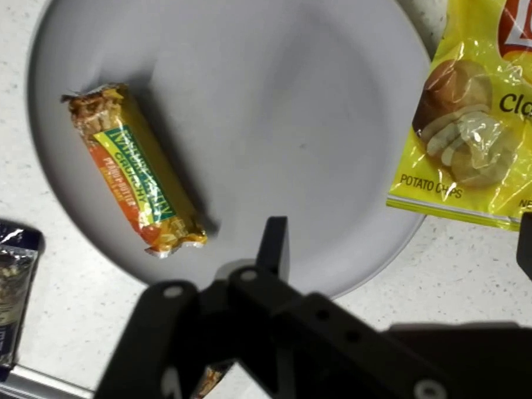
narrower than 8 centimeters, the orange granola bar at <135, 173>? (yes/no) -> Yes
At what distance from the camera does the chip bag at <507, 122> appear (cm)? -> Approximately 21.8 centimeters.
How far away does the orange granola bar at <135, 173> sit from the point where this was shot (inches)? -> Depth: 10.7 inches.
